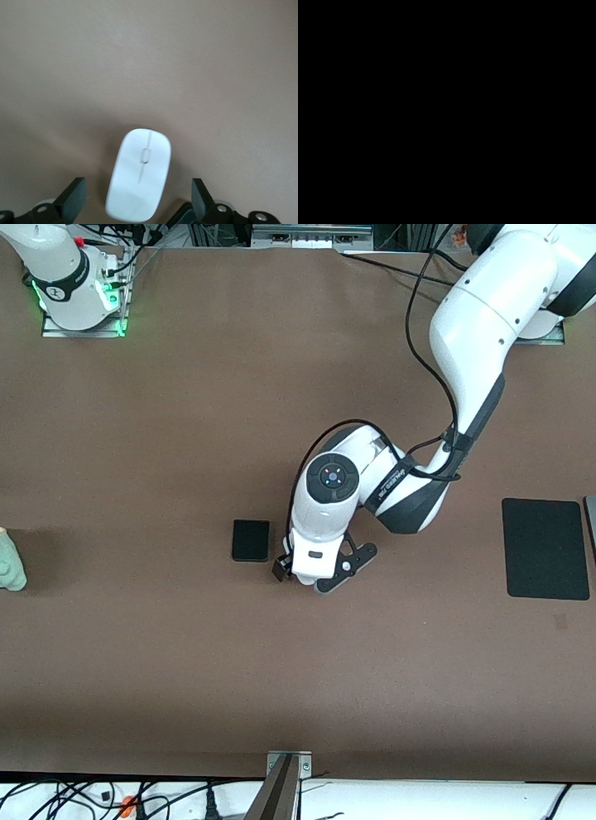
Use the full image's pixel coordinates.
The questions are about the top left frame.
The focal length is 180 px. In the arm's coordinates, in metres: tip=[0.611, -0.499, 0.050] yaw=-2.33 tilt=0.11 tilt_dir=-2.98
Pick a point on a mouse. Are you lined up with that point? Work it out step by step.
Mouse: at (139, 181)
Spot straight below the gripper: (138, 163)
Gap right in the picture ~ 0.002 m
Gap up in the picture ~ -0.022 m
Picture right, in the arm's axes = (cos(yaw), sin(yaw)) = (cos(-2.33), sin(-2.33)) = (-0.688, -0.725)
Picture up, in the arm's axes = (-sin(yaw), cos(yaw)) = (0.725, -0.688)
Move = gap right * picture right + gap up * picture up = 0.002 * (-0.688, -0.725) + (-0.022) * (0.725, -0.688) = (-0.017, 0.014) m
New position = tip + move = (0.611, -0.499) + (-0.017, 0.014) = (0.594, -0.485) m
Distance to move = sqrt((-0.017)**2 + 0.014**2) = 0.022 m
Lined up (within 0.02 m)? 0.022 >= 0.02, so no
